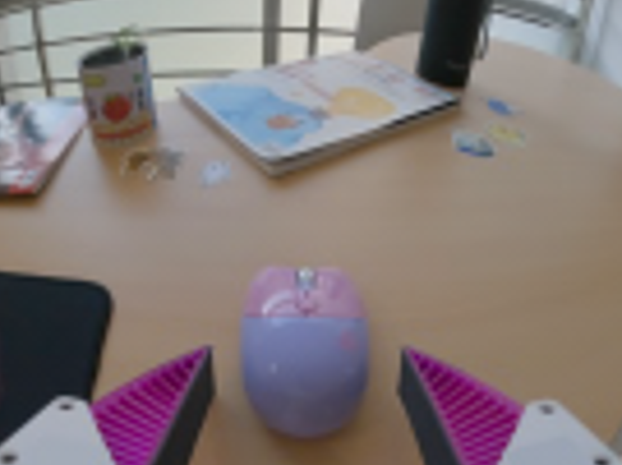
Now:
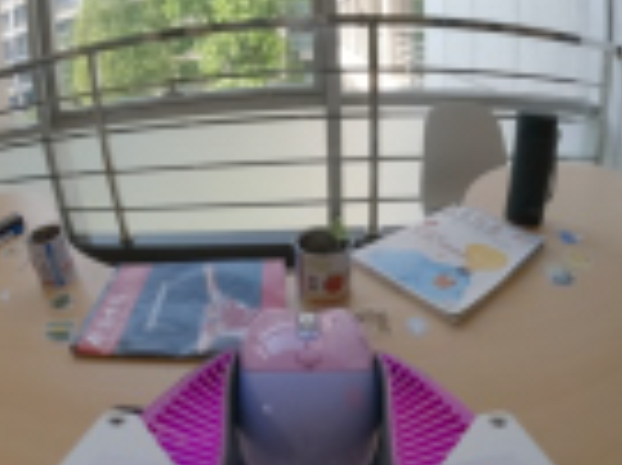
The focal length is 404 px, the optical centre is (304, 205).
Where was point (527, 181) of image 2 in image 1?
[445, 26]
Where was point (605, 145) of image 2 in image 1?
[581, 57]
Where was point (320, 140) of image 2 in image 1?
[256, 8]
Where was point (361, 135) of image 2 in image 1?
[301, 4]
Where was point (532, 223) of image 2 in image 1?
[451, 83]
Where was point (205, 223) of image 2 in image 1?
hidden
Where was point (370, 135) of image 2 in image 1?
[311, 5]
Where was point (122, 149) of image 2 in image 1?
[52, 20]
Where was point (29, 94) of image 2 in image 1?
out of view
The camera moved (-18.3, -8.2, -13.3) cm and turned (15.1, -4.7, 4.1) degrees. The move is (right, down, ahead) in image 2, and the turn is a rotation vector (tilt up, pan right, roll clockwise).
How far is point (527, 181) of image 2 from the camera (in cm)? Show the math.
In image 1: (445, 26)
Lens distortion: too large to triangulate
Estimated depth ≈ 64.2 cm
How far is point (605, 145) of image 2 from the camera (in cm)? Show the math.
In image 1: (581, 57)
Lens distortion: too large to triangulate
Estimated depth ≈ 178.8 cm
